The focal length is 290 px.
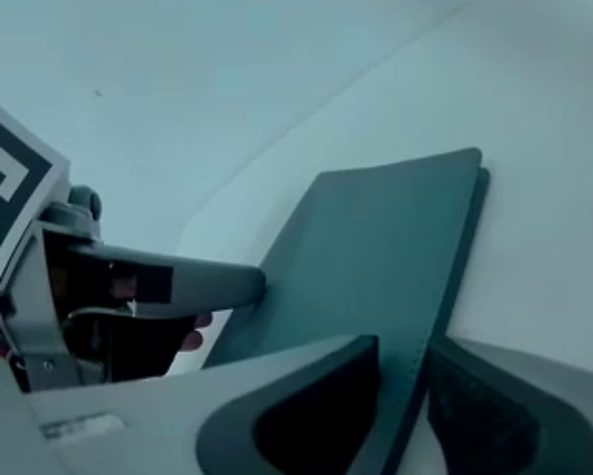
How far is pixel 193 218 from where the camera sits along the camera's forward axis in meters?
0.553

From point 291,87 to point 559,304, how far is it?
17.91 inches

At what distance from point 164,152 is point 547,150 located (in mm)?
545

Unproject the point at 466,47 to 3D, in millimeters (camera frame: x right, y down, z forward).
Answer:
(176, -213, 240)

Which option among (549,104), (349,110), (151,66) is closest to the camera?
(549,104)

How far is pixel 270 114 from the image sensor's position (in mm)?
461

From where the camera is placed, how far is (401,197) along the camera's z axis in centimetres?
15.5

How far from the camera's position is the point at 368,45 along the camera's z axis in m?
0.384

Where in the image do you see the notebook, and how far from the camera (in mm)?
(364,245), 157 mm

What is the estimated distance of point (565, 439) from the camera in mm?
36

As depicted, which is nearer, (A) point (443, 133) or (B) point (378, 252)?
(B) point (378, 252)

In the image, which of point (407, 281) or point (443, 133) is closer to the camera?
point (407, 281)

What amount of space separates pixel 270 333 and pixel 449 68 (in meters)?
0.291

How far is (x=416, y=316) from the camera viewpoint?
0.398 ft

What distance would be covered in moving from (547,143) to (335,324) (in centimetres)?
15.3

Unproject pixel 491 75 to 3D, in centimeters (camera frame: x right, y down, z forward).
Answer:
(15.7, -13.6, 18.1)

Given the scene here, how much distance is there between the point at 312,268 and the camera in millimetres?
177

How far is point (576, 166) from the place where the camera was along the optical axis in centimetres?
9.4
